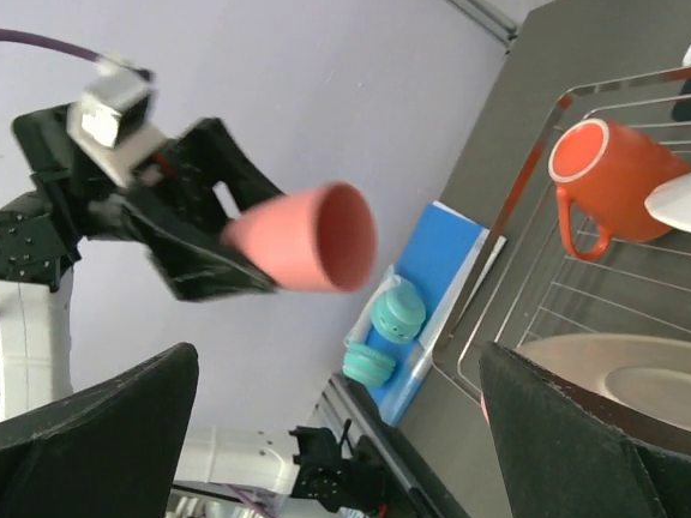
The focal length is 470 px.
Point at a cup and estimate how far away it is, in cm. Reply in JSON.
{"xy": [308, 241], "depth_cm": 30.3}
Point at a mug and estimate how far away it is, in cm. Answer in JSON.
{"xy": [620, 175], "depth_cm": 37.1}
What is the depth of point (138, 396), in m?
0.106
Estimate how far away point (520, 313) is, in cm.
55.9
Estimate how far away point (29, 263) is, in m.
0.390
